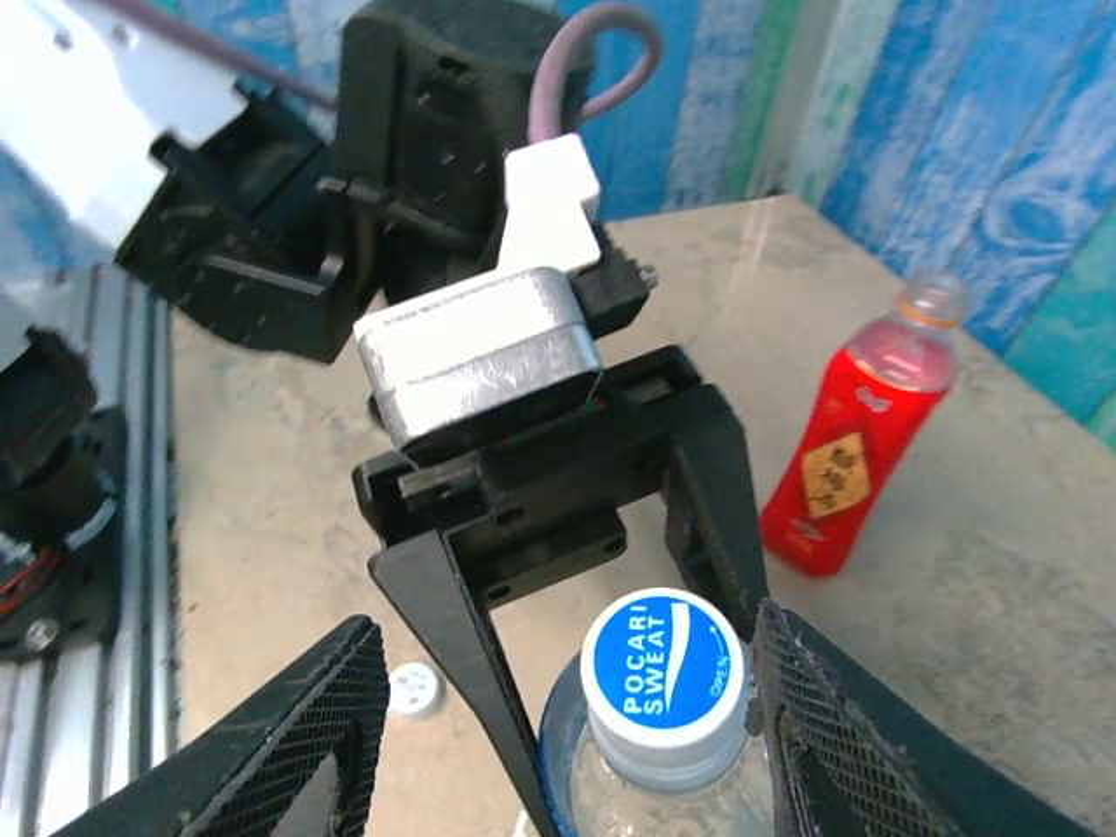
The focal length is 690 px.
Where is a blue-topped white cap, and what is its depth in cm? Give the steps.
Position in the image: (665, 675)
Opposite edges: (659, 588), (668, 792)
Size in the image = √((668 - 659)² + (792 - 588)²) = 204 px
True size ≈ 3.6 cm
Distance from the camera = focal length × true size / size in the image = 690 × 3.6 / 204 = 12.2 cm
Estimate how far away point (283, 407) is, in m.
0.541
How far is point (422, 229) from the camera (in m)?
0.212
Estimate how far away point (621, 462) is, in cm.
18.8
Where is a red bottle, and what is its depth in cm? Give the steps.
Position in the image: (890, 375)
Opposite edges: (820, 390), (909, 443)
Size in the image = √((909 - 820)² + (443 - 390)²) = 104 px
True size ≈ 5.3 cm
Distance from the camera = focal length × true size / size in the image = 690 × 5.3 / 104 = 35.2 cm
